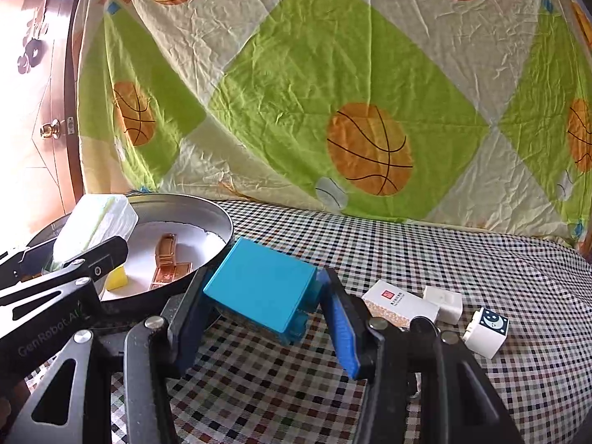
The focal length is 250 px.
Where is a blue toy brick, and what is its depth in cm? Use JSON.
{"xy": [262, 284], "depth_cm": 9.6}
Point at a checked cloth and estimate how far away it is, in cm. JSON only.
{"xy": [253, 397], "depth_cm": 14.4}
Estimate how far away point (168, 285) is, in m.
0.166
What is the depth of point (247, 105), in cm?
43.1
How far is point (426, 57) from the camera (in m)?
0.297
